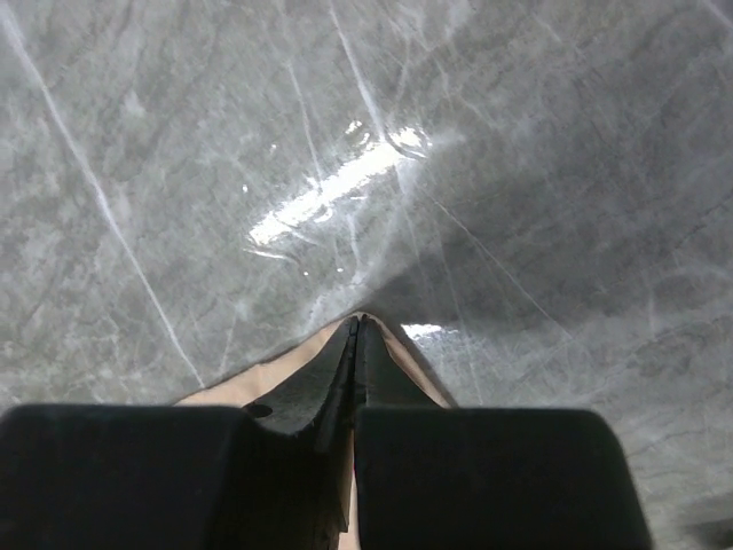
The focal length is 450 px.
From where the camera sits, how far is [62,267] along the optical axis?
0.647 feet

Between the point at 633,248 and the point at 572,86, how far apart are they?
0.046 meters

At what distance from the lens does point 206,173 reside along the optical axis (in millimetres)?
153

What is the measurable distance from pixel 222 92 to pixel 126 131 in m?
0.044

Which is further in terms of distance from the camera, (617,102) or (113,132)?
(113,132)

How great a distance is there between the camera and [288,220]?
151 mm

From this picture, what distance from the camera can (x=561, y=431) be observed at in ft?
0.107

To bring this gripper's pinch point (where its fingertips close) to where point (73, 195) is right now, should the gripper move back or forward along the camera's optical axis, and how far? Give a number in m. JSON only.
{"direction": "forward", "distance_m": 0.028}

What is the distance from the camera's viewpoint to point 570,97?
111mm

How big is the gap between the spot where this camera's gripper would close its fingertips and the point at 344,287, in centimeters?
1.6

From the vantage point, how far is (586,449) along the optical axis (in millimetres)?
32

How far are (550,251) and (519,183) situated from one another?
0.022m

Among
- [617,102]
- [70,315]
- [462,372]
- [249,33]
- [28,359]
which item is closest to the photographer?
[617,102]

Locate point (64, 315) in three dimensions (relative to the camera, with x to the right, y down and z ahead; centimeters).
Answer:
(-14.8, 2.0, 21.1)

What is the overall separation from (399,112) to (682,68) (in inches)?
2.66

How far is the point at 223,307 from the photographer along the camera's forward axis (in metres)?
0.177

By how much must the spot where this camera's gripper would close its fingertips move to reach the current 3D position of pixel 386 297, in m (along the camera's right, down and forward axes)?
(0.009, -0.010, 0.002)

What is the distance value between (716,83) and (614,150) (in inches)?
0.94

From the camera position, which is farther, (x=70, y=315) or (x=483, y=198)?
(x=70, y=315)

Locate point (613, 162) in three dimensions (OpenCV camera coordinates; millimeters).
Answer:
(60, -28, 113)

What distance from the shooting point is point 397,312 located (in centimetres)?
15.2

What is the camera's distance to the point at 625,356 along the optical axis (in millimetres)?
134

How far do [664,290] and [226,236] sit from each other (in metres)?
0.140

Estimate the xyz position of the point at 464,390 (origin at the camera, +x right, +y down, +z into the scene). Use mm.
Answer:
(31, 41, 157)

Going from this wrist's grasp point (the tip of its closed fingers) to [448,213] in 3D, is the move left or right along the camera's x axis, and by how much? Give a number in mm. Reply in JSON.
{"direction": "right", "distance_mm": 27}

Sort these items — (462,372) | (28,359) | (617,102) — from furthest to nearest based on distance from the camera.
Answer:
(28,359) → (462,372) → (617,102)
